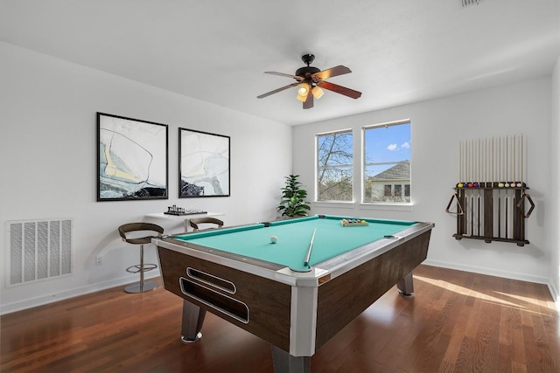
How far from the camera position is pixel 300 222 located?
3.28 meters

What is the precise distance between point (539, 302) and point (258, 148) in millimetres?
4465

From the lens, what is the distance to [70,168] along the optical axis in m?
3.13

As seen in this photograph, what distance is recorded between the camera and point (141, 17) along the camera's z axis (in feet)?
7.56

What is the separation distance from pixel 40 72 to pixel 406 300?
15.0ft

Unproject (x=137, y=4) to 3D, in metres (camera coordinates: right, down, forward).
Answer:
(-1.09, -1.40, 2.15)

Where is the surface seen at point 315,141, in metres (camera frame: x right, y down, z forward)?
(0.75, -0.94, 5.93)

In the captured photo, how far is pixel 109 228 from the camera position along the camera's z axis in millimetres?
3449

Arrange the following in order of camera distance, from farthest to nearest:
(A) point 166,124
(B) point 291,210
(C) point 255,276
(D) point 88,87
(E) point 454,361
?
1. (B) point 291,210
2. (A) point 166,124
3. (D) point 88,87
4. (E) point 454,361
5. (C) point 255,276

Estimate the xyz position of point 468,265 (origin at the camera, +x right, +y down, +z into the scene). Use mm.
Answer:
(2768, 1169, 4113)

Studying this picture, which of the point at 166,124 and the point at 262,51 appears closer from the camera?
the point at 262,51

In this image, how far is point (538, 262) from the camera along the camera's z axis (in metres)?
3.62

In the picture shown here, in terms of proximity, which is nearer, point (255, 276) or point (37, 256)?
point (255, 276)

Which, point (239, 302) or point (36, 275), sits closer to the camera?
point (239, 302)

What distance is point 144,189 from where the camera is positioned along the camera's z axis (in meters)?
3.76

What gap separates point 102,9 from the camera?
2.20m

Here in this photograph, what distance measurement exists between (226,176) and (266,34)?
2.68 m

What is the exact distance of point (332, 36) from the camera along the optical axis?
2570 millimetres

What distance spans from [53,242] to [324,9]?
3514 mm

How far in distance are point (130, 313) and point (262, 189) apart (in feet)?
10.6

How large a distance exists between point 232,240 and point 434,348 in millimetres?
1716

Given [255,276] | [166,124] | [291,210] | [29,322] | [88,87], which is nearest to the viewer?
[255,276]

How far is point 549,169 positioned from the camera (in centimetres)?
353
